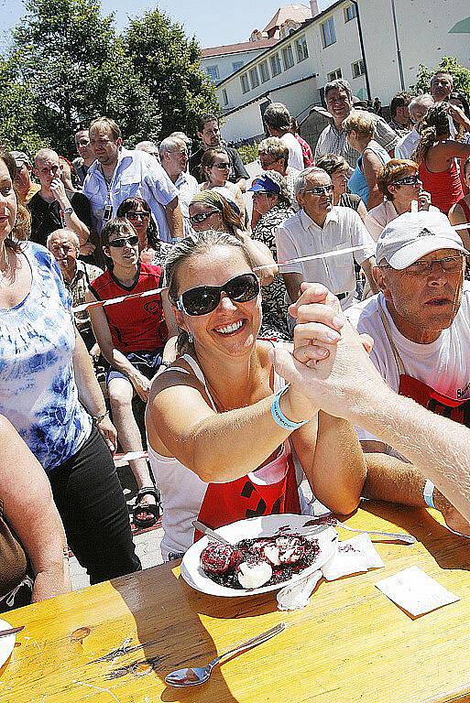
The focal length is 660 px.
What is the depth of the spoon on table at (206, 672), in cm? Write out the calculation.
Edge pixels: (164, 682), (285, 629)
Physical size ≈ 28.2 cm
Apparent size = √((285 − 164)² + (682 − 629)²) = 132 px
Distance = focal length × physical size / apparent size = 660 × 28.2 / 132 = 141.0 cm
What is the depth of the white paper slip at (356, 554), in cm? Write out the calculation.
Edge pixels: (322, 574), (381, 558)
Physical size ≈ 16.0 cm
Apparent size = √((381 − 322)² + (574 − 558)²) = 61 px
Distance = focal length × physical size / apparent size = 660 × 16.0 / 61 = 173.1 cm
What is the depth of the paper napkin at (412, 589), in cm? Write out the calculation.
Edge pixels: (375, 586), (458, 600)
Physical size ≈ 19.9 cm
Apparent size = √((458 − 375)² + (600 − 586)²) = 84 px
Distance = focal length × physical size / apparent size = 660 × 19.9 / 84 = 156.4 cm
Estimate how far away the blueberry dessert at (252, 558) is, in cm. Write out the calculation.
Edge pixels: (199, 558), (318, 555)
Physical size ≈ 31.3 cm
Apparent size = √((318 − 199)² + (558 − 555)²) = 119 px
Distance = focal length × physical size / apparent size = 660 × 31.3 / 119 = 173.6 cm
